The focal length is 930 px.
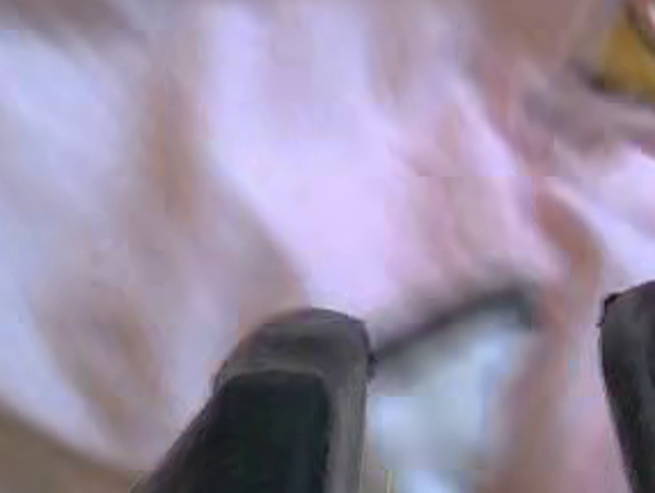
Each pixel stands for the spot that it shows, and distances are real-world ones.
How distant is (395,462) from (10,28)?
4.63 inches

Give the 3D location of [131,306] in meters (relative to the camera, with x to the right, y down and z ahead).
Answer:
(-0.040, 0.013, 0.197)

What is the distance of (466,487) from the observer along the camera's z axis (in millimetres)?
194

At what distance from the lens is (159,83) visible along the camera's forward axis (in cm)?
19.8

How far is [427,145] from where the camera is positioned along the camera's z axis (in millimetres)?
205

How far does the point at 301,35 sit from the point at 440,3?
32 mm

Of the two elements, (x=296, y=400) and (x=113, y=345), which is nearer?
(x=296, y=400)

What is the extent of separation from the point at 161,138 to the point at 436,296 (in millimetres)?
66

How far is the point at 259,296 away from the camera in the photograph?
0.639ft

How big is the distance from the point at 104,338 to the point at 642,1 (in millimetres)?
146

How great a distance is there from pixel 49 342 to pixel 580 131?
0.418ft

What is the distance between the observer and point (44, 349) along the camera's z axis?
0.650ft

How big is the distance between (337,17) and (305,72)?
0.045ft

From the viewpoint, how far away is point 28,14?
0.193m

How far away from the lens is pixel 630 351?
0.094 meters

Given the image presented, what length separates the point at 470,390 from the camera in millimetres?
192

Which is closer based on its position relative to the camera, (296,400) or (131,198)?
(296,400)

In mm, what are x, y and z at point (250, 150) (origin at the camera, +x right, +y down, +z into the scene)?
(-16, -20, 199)

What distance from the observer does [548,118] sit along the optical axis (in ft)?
0.701

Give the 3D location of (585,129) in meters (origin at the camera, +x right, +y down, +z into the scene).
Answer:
(0.062, -0.028, 0.215)

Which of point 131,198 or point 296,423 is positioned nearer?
point 296,423
